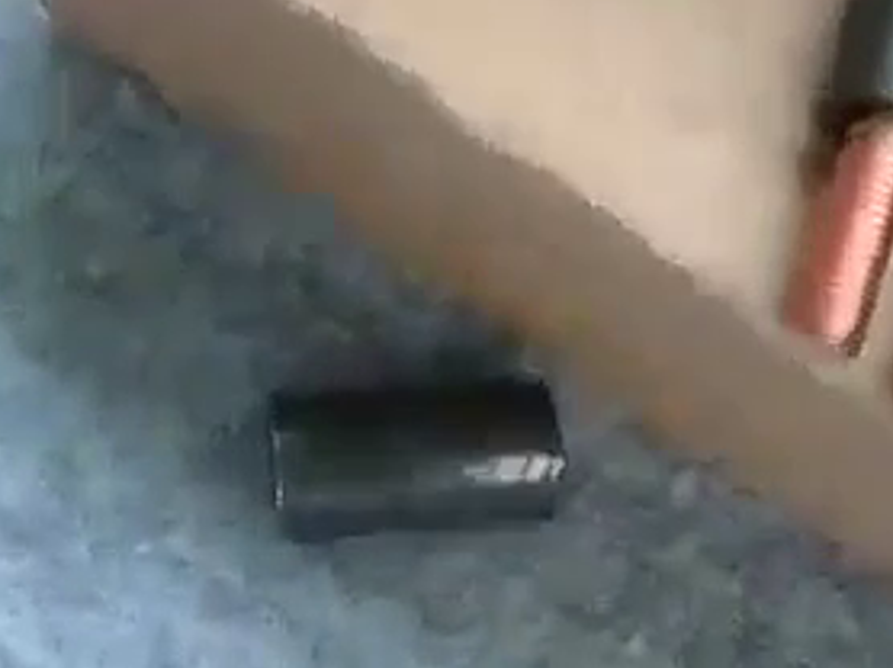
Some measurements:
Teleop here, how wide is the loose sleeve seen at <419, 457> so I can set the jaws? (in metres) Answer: ~0.020 metres
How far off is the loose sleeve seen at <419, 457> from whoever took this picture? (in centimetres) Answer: ~18.3 centimetres
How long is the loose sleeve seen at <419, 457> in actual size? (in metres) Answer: ~0.037 metres
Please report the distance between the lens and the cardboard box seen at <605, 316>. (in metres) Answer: ~0.165 metres
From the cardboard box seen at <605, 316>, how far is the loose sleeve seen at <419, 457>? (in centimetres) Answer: ~3.1 centimetres
